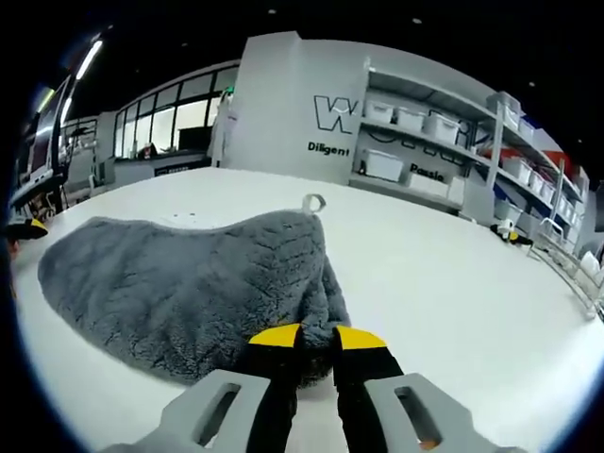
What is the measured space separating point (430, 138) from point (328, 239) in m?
1.802

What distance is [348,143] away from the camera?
2193mm

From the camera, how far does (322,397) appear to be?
0.091 m

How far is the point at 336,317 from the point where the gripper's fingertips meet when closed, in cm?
0.4

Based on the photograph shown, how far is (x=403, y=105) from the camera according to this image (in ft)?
6.069

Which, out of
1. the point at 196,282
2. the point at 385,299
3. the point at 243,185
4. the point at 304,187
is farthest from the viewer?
the point at 304,187

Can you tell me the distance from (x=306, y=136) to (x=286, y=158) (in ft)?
1.224

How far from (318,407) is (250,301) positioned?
0.080 metres

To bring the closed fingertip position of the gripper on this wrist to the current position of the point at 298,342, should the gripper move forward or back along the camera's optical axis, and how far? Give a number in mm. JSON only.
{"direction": "back", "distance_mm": 36}

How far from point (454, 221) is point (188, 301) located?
814 mm

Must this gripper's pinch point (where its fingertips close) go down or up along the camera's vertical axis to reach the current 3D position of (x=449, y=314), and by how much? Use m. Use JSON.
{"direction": "down", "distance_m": 0.031}

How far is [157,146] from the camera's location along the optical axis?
120.86 inches

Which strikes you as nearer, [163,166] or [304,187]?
[304,187]

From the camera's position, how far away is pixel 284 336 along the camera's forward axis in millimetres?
89

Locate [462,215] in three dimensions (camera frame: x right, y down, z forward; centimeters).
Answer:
(126.9, -17.5, 134.6)

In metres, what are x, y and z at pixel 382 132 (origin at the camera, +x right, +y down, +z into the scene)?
(0.816, -1.234, 2.039)

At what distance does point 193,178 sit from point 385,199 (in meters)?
0.707

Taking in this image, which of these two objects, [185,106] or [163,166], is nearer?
[163,166]

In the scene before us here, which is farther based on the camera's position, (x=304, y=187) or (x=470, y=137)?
(x=470, y=137)

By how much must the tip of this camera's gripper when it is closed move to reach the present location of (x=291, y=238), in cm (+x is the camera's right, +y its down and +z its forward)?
(-2.9, -5.4, 2.8)

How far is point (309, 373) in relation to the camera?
0.305 feet

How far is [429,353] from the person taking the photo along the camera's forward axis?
0.408 feet

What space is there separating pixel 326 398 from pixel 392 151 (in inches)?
97.83

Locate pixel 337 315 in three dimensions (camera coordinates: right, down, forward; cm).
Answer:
(1.6, 5.5, 13.0)

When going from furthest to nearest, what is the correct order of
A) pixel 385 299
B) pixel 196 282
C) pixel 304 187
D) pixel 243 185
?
1. pixel 304 187
2. pixel 243 185
3. pixel 385 299
4. pixel 196 282

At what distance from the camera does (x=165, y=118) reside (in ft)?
9.233

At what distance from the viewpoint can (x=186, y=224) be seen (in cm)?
27.0
